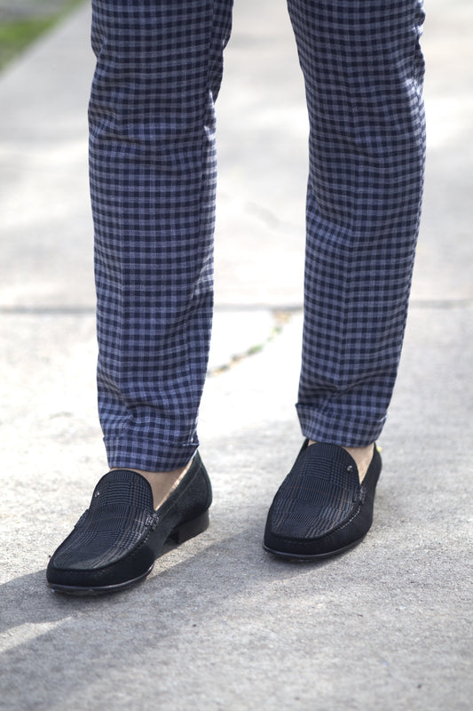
- Tell me if the black loafer at <128, 531> is beyond 450 cm from the camera.
= Nope
- What's the distance from my viewpoint to the shoe sole at <104, 589>? Give it in centimetres. Digits only.
= 184
- How far away does the spot at <385, 362> sit from the point where this was shot? Give it in centimetres. Digits only.
= 200
- How far from the camera would you say the spot at <169, 53> is? Give it in centimetres. Digits only.
= 181
- What is the distance between the camera and the spot at <240, 555>? Give it in centimetres. Digits only.
= 196
- In this image, is the spot at <440, 595> over 97 cm away from the camera?
= Yep
